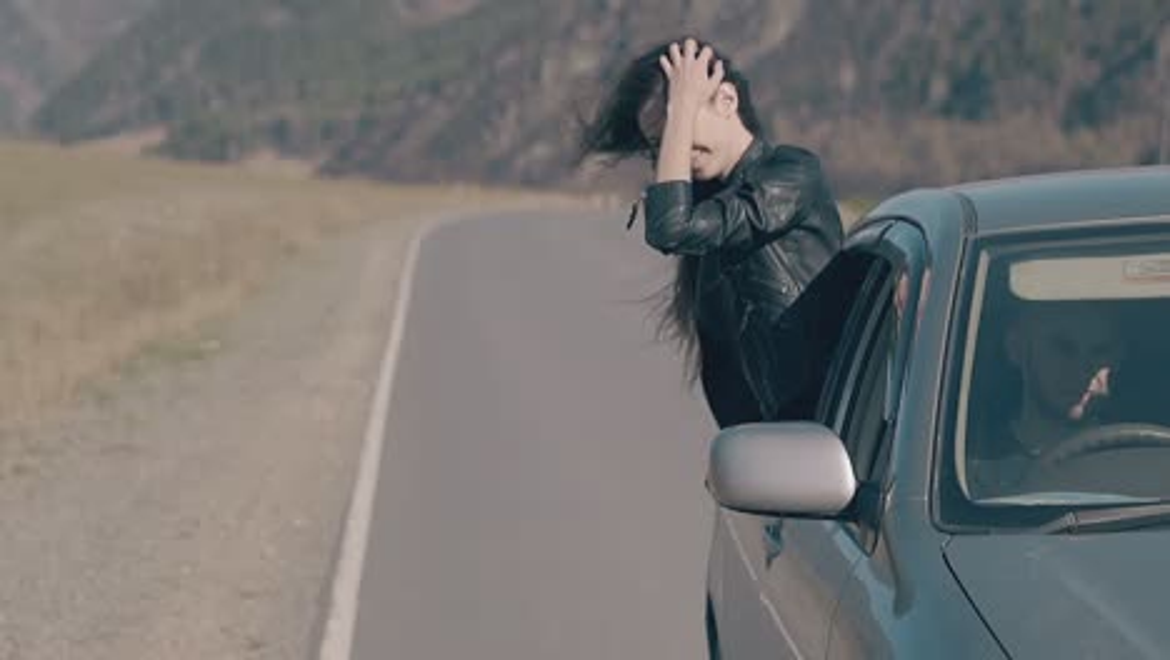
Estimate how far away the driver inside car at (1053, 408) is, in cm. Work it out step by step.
Edge pixels: (1021, 306), (1020, 484)
Actual size ≈ 32.2 cm
Size in the image = √((1021 - 1020)² + (484 - 306)²) = 178 px
Focal length ≈ 2310 px
Distance = focal length · actual size / size in the image = 2310 · 32.2 / 178 = 417.9 cm
